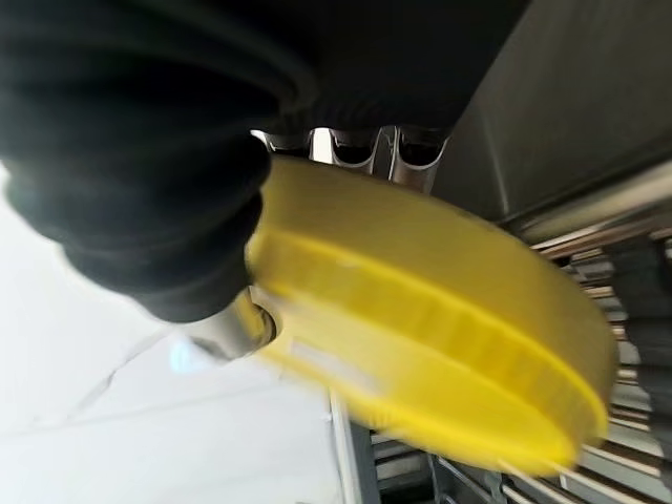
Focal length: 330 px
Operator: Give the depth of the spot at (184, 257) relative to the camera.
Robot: I'd say 65 mm.
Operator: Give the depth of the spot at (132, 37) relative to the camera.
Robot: I'd say 38 mm.
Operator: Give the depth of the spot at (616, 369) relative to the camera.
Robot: I'd say 109 mm.
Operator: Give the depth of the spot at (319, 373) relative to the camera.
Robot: I'd say 144 mm.
